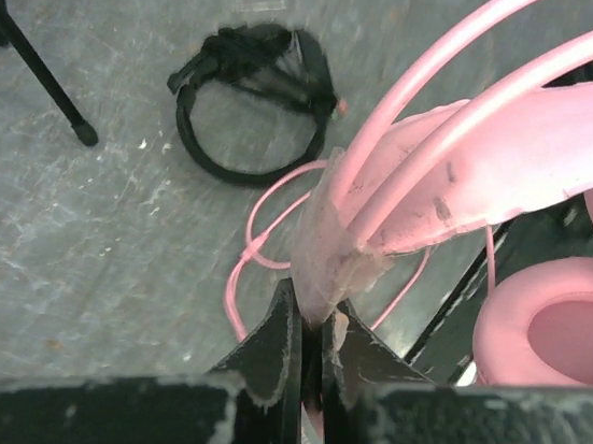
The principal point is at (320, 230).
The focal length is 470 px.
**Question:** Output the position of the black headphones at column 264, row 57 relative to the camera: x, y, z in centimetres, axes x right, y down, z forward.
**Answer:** (-5.6, -17.2, 46.1)

